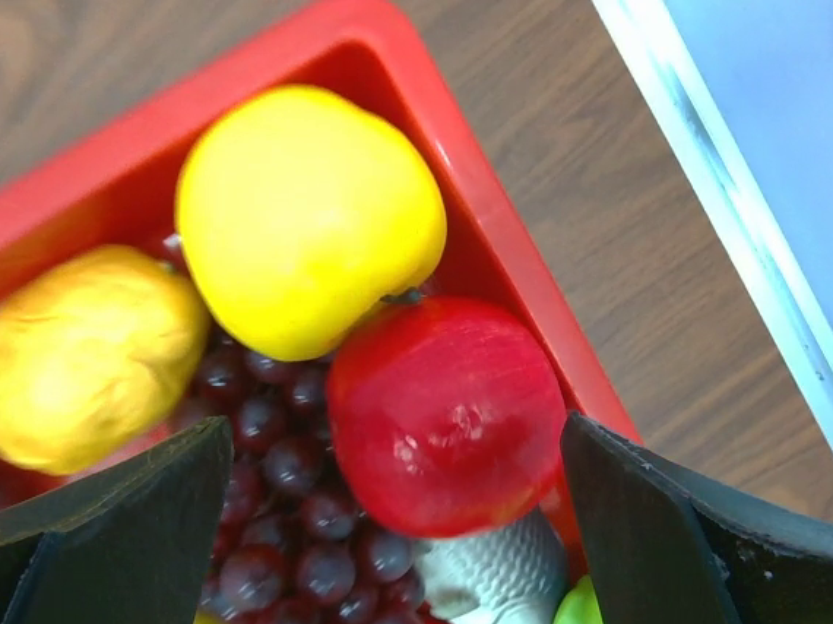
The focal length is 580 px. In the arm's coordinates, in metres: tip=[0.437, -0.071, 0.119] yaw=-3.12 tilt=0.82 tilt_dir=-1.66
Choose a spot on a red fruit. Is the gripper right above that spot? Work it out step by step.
Red fruit: at (444, 405)
Spot straight below the gripper: (391, 421)
Offset right in the image: about 0.014 m
Offset up in the image: about 0.005 m
Image right, in the arm's axes = (cos(yaw), sin(yaw)) = (cos(-3.12), sin(-3.12)) = (-1.000, -0.022)
Image up, in the arm's axes = (-sin(yaw), cos(yaw)) = (0.022, -1.000)
Move = offset right * image right + offset up * image up = 0.014 * (-1.000, -0.022) + 0.005 * (0.022, -1.000) = (-0.014, -0.005) m
New position = tip + move = (0.437, -0.071) + (-0.014, -0.005) = (0.423, -0.076) m
Length of the move = sqrt((-0.014)^2 + (-0.005)^2) = 0.015 m
Lined up (within 0.02 m)? 0.015 < 0.02, so yes
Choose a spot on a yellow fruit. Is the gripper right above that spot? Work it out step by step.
Yellow fruit: at (309, 208)
Spot straight below the gripper: (391, 421)
Offset right in the image: about -0.022 m
Offset up in the image: about 0.056 m
Image right, in the arm's axes = (cos(yaw), sin(yaw)) = (cos(-3.12), sin(-3.12)) = (-1.000, -0.022)
Image up, in the arm's axes = (-sin(yaw), cos(yaw)) = (0.022, -1.000)
Move = offset right * image right + offset up * image up = -0.022 * (-1.000, -0.022) + 0.056 * (0.022, -1.000) = (0.023, -0.056) m
New position = tip + move = (0.437, -0.071) + (0.023, -0.056) = (0.460, -0.127) m
Length of the move = sqrt(0.023^2 + (-0.056)^2) = 0.061 m
Lined up (within 0.02 m)? 0.061 >= 0.02, so no
